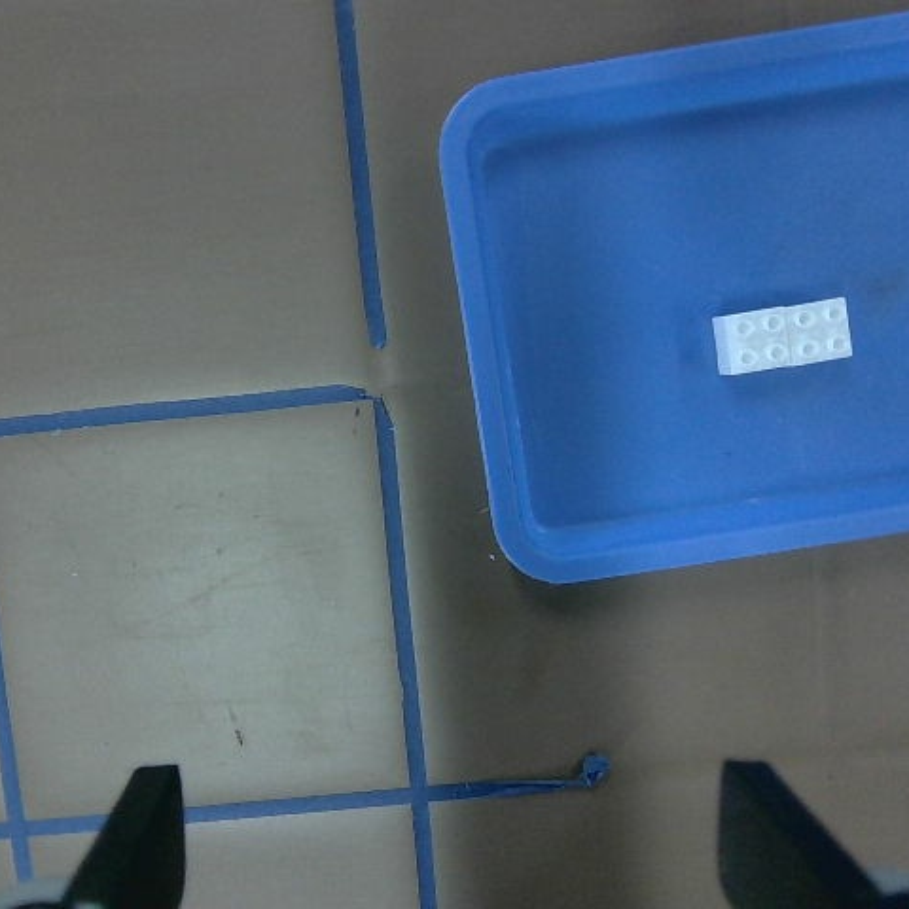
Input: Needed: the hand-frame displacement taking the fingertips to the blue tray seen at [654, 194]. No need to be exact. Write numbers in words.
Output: One hundred thirty-five millimetres right, one hundred sixty-eight millimetres up, three hundred forty-two millimetres forward.
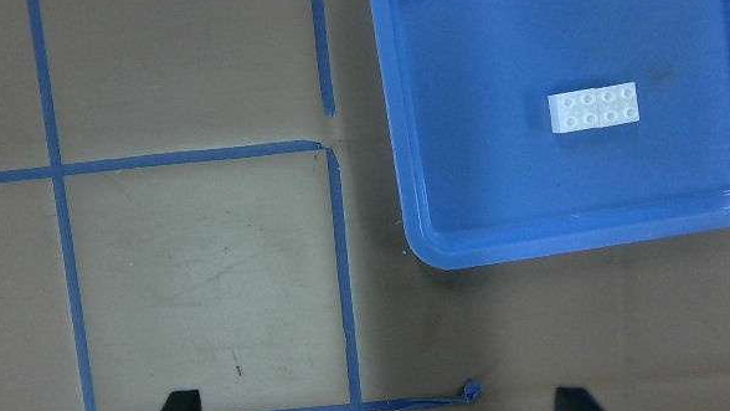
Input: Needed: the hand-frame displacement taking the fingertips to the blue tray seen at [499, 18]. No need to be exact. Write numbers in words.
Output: One hundred twenty-six millimetres right, one hundred sixty-six millimetres up, three hundred forty-three millimetres forward.
